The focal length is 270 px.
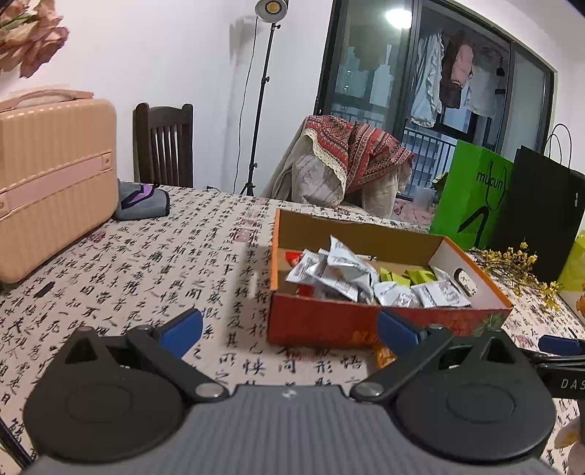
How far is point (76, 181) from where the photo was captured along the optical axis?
32.8 cm

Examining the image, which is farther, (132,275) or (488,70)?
(488,70)

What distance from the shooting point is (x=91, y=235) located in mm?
400

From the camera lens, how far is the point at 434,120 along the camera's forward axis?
7.210 feet

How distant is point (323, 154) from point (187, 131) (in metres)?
0.60

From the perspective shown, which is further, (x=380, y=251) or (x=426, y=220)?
(x=426, y=220)

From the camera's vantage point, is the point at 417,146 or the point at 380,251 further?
the point at 417,146

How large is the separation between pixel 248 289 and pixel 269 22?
5.181 feet

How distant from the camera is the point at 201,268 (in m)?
0.38

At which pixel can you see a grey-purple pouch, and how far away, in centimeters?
(141, 201), 52.4 centimeters

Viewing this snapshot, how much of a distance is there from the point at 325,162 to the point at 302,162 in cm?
10.8

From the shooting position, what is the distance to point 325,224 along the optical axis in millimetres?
458

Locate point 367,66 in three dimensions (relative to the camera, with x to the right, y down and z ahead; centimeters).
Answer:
(59.0, -135.8, 171.7)

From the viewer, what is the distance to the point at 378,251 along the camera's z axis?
48.3 cm

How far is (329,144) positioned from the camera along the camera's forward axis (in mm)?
1163

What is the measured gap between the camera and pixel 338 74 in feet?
5.72

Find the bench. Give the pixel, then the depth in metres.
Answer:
[146,278], 0.335 metres

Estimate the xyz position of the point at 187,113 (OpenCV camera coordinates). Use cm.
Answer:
(-43.8, -55.5, 101.2)

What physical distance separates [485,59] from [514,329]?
10.675 ft

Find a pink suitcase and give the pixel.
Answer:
(51, 175)
